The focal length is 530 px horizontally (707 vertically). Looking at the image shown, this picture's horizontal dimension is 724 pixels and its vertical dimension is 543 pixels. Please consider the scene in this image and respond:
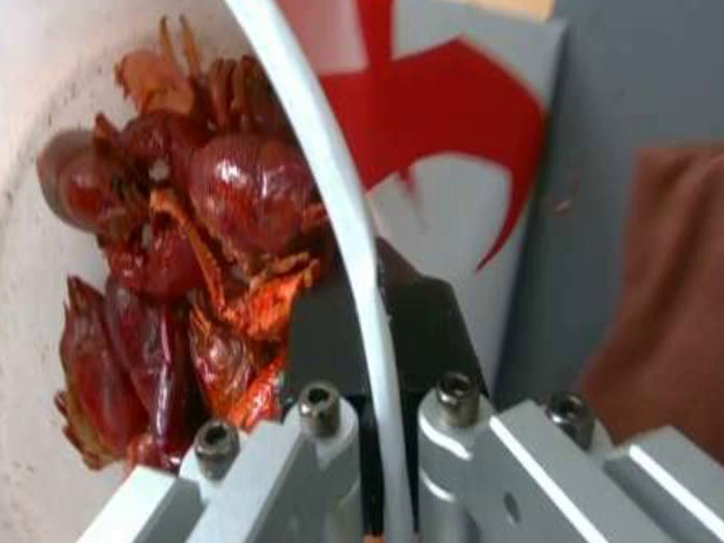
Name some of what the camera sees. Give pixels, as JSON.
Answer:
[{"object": "shrimp", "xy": [179, 271]}]

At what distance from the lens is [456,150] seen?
1.071ft

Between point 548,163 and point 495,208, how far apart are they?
48mm

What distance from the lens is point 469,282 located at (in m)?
0.358

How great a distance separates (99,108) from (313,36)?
12.7 cm

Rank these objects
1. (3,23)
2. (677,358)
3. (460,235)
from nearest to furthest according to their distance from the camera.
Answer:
(3,23) → (677,358) → (460,235)

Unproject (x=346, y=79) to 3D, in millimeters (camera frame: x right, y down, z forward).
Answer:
(-9, -77, 282)

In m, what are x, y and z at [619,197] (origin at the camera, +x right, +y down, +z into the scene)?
(0.149, -0.032, 0.321)

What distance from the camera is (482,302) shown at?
14.63 inches

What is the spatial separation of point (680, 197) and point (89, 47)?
0.868 feet

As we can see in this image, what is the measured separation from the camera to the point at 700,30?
28.3cm

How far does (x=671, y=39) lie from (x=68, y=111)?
29.9 cm

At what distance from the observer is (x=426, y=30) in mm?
303

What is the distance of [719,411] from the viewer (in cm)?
25.2

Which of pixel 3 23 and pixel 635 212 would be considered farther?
pixel 635 212

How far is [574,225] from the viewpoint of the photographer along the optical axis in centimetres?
34.7

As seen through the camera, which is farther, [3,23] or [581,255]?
[581,255]

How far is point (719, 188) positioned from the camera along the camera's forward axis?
0.820 ft
